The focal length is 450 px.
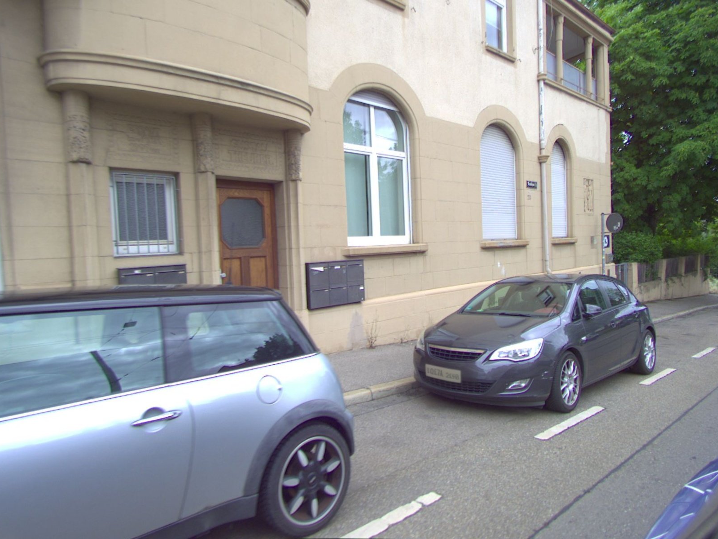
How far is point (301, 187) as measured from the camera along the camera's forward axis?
21.5ft

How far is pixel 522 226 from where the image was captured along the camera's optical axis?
11.4 metres

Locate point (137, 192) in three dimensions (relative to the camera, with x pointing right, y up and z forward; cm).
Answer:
(-265, 89, 524)

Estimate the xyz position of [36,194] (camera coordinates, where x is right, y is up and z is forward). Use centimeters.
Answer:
(-331, 74, 443)

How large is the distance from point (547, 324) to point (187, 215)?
4369 mm

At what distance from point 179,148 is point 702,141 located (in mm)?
17114

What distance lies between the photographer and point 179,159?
5.41 meters

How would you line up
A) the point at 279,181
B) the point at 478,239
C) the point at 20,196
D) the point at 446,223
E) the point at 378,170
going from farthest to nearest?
the point at 478,239 → the point at 446,223 → the point at 378,170 → the point at 279,181 → the point at 20,196

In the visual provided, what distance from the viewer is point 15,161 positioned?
430 cm

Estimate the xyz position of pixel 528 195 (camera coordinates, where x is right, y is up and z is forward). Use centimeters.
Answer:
(426, 181, 1138)

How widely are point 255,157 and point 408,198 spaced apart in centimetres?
351

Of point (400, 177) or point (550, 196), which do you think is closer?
point (400, 177)

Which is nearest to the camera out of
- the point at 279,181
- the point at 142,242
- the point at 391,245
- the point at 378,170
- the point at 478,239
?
the point at 142,242

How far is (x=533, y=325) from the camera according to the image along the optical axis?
487 cm

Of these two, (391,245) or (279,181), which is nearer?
(279,181)

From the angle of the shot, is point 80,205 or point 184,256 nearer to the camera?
point 80,205

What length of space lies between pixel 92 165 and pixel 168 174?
0.92 m

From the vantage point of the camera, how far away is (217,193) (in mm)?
6065

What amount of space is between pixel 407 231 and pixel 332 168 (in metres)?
2.28

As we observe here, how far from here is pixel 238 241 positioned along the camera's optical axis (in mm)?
6298

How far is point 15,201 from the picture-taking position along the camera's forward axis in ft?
14.1

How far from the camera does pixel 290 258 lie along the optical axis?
654 centimetres

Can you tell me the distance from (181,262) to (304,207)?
204 centimetres
